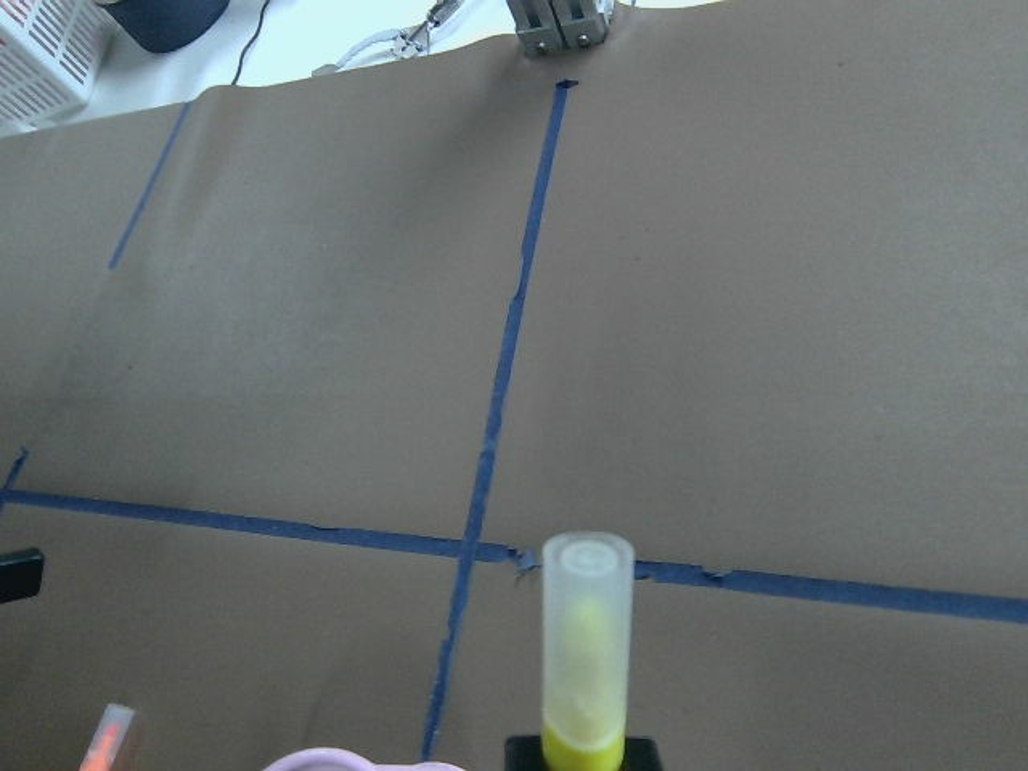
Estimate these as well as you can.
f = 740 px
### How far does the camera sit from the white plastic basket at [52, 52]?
95.8 centimetres from the camera.

